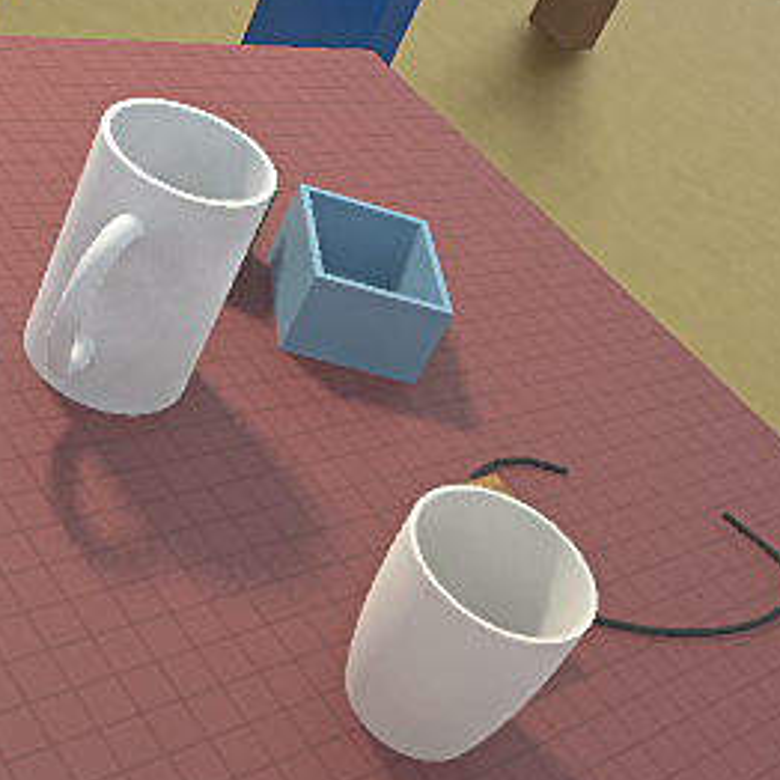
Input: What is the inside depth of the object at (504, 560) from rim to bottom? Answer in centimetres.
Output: 7.2
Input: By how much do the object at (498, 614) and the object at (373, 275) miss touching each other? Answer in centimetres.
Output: 15.7
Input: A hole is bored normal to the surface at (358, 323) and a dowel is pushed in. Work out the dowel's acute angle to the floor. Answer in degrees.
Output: 0
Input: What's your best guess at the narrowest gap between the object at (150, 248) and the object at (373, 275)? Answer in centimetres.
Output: 5.5
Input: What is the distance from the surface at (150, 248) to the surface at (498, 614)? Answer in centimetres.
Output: 18.8
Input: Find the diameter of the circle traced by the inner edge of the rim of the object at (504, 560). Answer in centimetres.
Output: 6.6
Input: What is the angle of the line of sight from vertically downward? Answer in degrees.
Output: 57
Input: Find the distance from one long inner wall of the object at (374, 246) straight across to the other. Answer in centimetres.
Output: 6.1
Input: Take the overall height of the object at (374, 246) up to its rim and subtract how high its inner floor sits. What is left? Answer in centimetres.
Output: 4.0
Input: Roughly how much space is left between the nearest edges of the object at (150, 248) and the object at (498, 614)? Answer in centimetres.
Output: 12.4
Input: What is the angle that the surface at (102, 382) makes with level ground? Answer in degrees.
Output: 89
